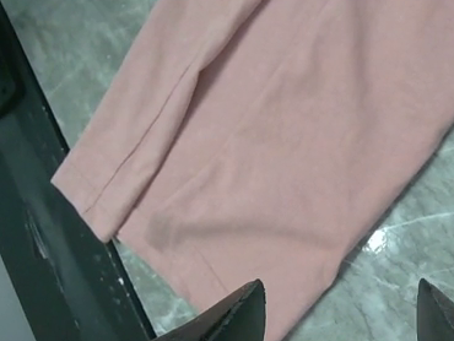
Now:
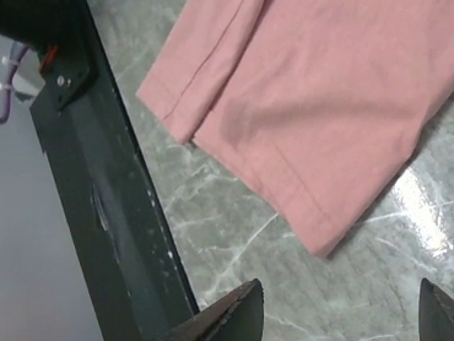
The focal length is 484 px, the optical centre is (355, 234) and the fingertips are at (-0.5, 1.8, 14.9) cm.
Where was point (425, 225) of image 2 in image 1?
[386, 244]
